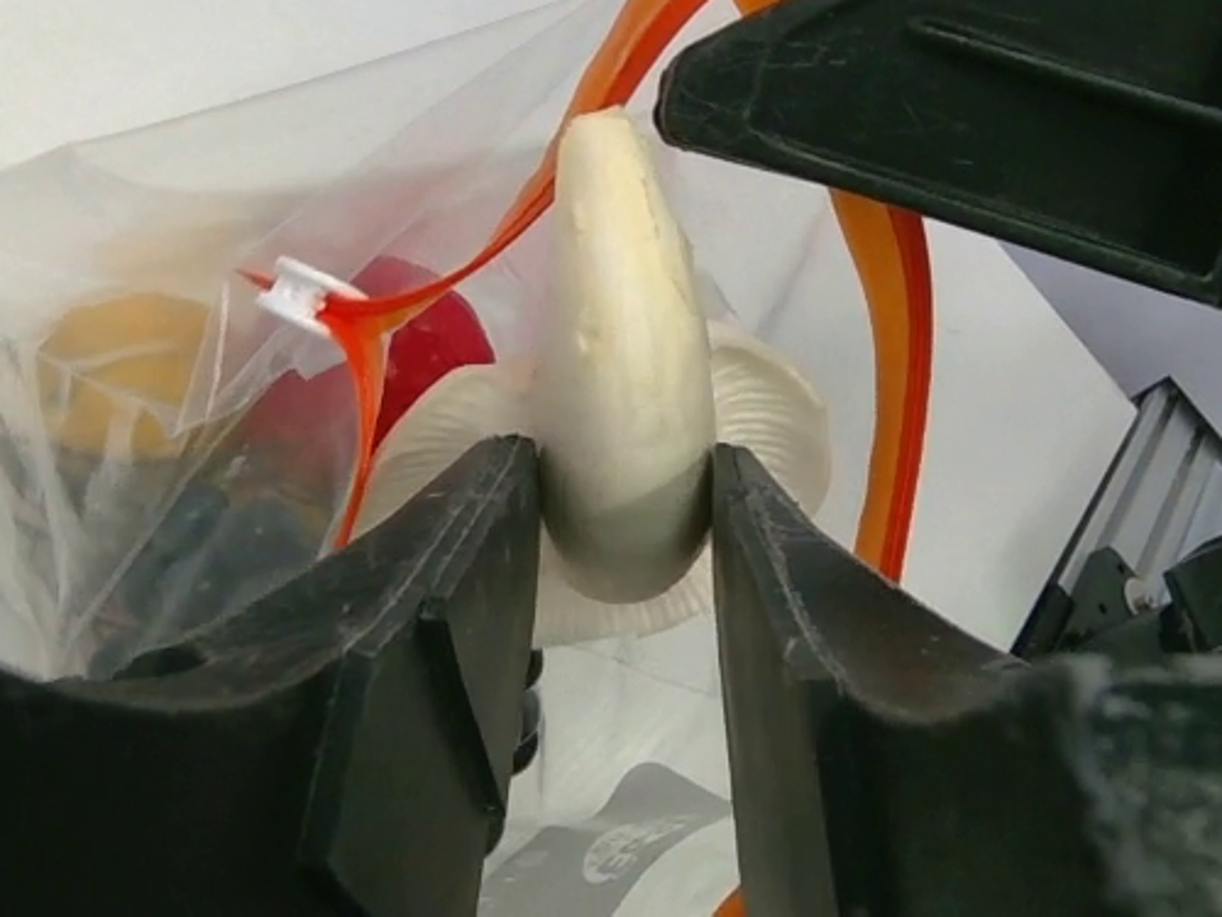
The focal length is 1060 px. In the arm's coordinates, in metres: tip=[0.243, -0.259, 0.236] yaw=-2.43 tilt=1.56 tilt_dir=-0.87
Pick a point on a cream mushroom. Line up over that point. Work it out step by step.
Cream mushroom: at (621, 282)
Where the gripper would land: (620, 459)
Offset right in the image ~ -0.013 m
Offset up in the image ~ 0.011 m
Image right, in the arm's axes = (cos(yaw), sin(yaw)) = (cos(-2.43), sin(-2.43)) = (-0.757, -0.653)
Image up, in the arm's axes = (-sin(yaw), cos(yaw)) = (0.653, -0.757)
Move = offset right * image right + offset up * image up = -0.013 * (-0.757, -0.653) + 0.011 * (0.653, -0.757) = (0.017, 0.000) m
New position = tip + move = (0.243, -0.259) + (0.017, 0.000) = (0.260, -0.259) m
Distance to move = sqrt(0.017**2 + 0.000**2) = 0.017 m
Lined up to begin with (within 0.02 m)? 0.017 < 0.02, so yes
